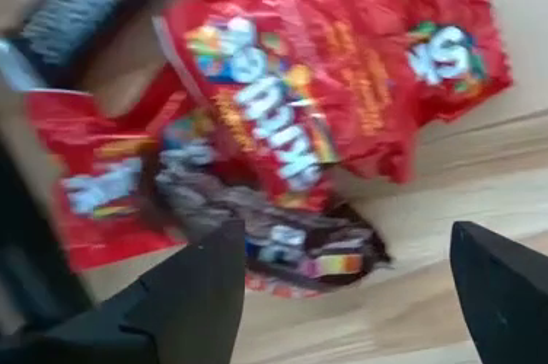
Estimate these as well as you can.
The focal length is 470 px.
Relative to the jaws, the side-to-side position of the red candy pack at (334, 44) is 0.3 cm to the left.
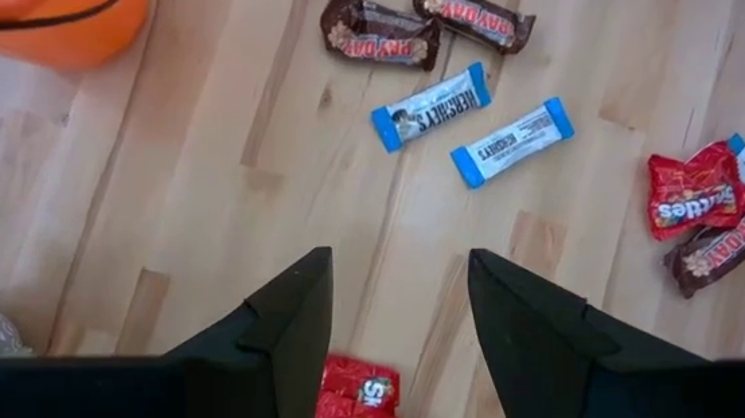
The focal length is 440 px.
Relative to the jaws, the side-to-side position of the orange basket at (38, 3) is 16.2 cm to the left.
